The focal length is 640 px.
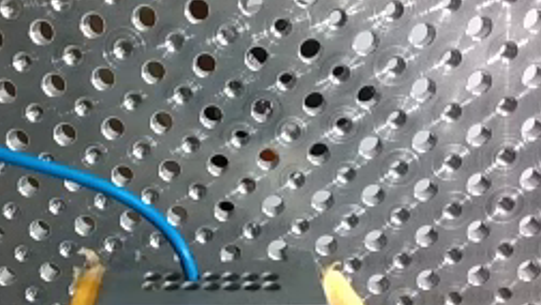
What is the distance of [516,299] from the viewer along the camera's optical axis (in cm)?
28.2

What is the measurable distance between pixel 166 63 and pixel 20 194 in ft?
0.28

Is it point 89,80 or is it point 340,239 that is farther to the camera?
point 340,239

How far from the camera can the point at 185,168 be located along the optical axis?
0.858ft

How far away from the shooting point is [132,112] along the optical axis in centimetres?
25.5

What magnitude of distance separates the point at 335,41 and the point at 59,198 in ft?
0.42

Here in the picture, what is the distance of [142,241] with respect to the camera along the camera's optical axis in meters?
0.27

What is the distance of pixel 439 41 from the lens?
25.1cm

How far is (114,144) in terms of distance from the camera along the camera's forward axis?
258 millimetres

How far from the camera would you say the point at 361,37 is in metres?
0.25

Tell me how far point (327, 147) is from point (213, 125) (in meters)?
0.05

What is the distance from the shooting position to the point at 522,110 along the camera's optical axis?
0.851 feet

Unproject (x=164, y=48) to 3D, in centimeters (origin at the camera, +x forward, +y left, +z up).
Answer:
(24.8, 4.1, 4.0)

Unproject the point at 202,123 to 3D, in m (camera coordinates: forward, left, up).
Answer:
(0.257, 0.027, 0.012)

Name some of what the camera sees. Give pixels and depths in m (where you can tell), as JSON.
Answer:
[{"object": "blue cable", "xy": [9, 160]}, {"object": "perforated table", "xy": [439, 91], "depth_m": 0.256}]
